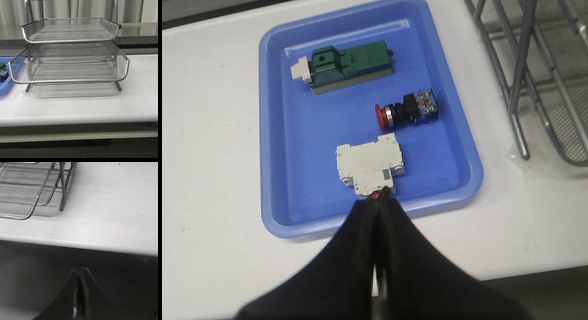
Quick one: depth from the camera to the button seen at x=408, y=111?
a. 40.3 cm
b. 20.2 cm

a

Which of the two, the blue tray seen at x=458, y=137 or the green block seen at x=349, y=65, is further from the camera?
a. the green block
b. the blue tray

a

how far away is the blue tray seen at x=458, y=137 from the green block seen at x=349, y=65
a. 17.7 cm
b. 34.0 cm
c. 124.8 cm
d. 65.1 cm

a

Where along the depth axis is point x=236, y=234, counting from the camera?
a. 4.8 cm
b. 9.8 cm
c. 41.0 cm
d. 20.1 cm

c

